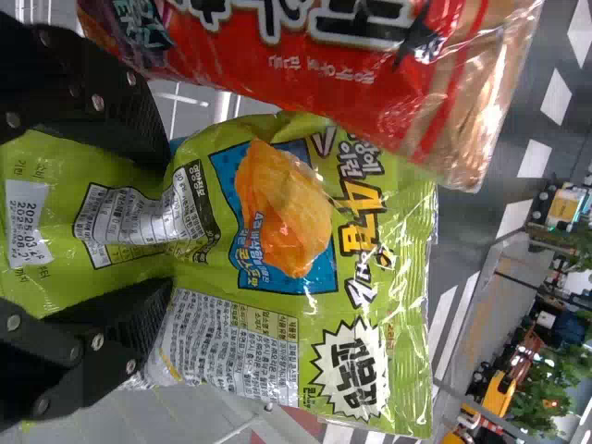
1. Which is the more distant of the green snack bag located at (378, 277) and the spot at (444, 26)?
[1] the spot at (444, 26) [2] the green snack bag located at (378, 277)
2
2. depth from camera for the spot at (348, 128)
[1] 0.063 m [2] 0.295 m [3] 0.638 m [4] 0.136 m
4
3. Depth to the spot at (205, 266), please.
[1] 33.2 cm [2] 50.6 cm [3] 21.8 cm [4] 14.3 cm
4
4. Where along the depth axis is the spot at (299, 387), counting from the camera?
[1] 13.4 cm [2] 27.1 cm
1
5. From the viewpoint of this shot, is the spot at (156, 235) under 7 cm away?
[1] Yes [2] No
2
